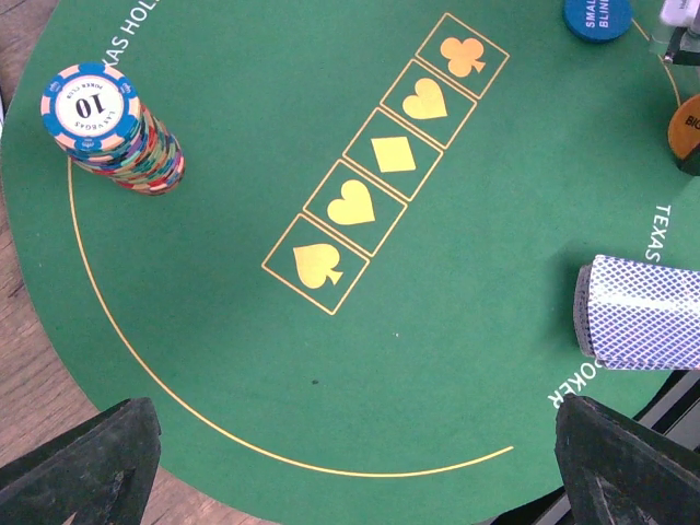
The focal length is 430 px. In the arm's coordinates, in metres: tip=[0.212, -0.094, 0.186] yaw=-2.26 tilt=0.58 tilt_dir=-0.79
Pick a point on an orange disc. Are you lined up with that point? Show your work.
Orange disc: pixel (684, 128)
Going straight down, the gripper lands at: (339, 360)
Offset right in the image ≈ 0.242 m
Offset up in the image ≈ 0.156 m
Image right, in the arm's axes = (cos(yaw), sin(yaw)) = (cos(-2.26), sin(-2.26)) = (-0.636, -0.772)
Image up, in the arm's axes = (-sin(yaw), cos(yaw)) = (0.772, -0.636)
Move = offset right × image right + offset up × image up = 0.242 × (-0.636, -0.772) + 0.156 × (0.772, -0.636) = (-0.033, -0.286) m
Target = tip + move = (0.212, -0.094) + (-0.033, -0.286) = (0.179, -0.380) m
Distance to move = √((-0.033)² + (-0.286)²) = 0.288 m
Lined up (within 0.02 m)? 0.288 ≥ 0.02, so no
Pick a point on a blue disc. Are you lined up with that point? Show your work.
Blue disc: pixel (596, 21)
Going straight down, the gripper lands at: (339, 360)
Offset right in the image ≈ 0.188 m
Offset up in the image ≈ 0.240 m
Image right, in the arm's axes = (cos(yaw), sin(yaw)) = (cos(-2.26), sin(-2.26)) = (-0.636, -0.772)
Image up, in the arm's axes = (-sin(yaw), cos(yaw)) = (0.772, -0.636)
Move = offset right × image right + offset up × image up = 0.188 × (-0.636, -0.772) + 0.240 × (0.772, -0.636) = (0.066, -0.298) m
Target = tip + move = (0.212, -0.094) + (0.066, -0.298) = (0.278, -0.392) m
Distance to move = √(0.066² + (-0.298)²) = 0.305 m
Lined up (within 0.02 m)? 0.305 ≥ 0.02, so no
